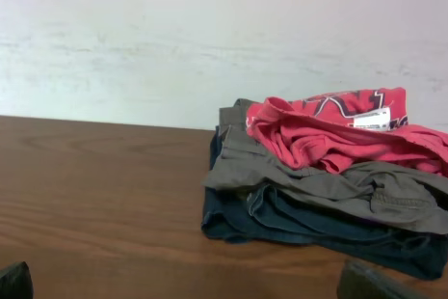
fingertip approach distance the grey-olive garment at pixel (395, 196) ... 18.2 cm
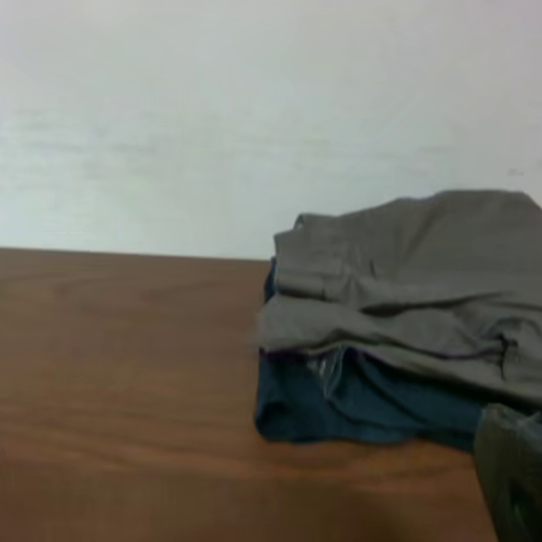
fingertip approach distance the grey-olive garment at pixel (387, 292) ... 23.4 cm
